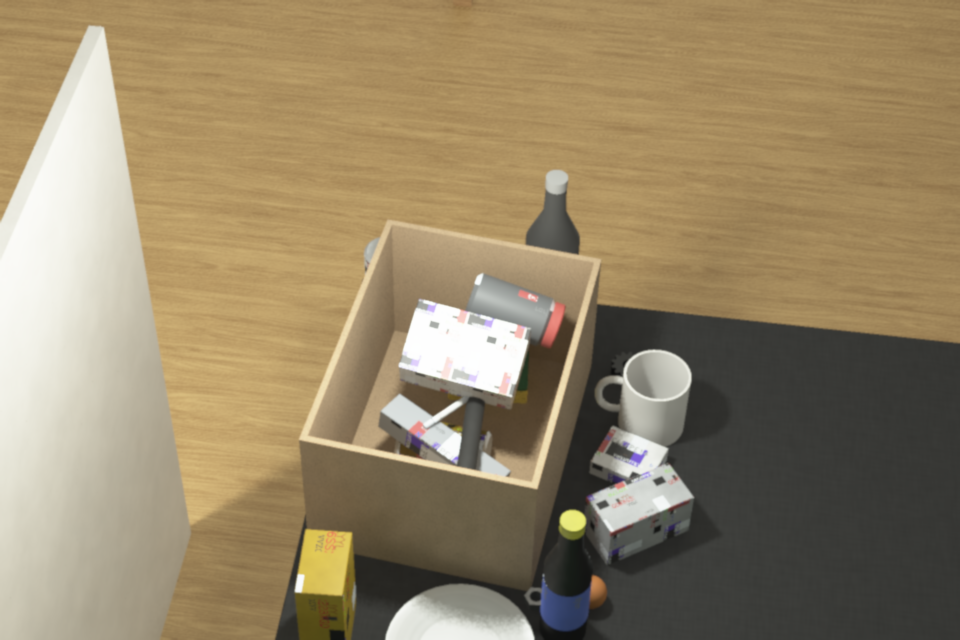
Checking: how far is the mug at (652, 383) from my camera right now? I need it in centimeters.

250 centimetres

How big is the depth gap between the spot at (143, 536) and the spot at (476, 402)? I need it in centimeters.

55 centimetres

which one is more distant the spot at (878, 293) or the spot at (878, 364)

the spot at (878, 293)

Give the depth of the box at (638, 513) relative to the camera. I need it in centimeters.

230 centimetres

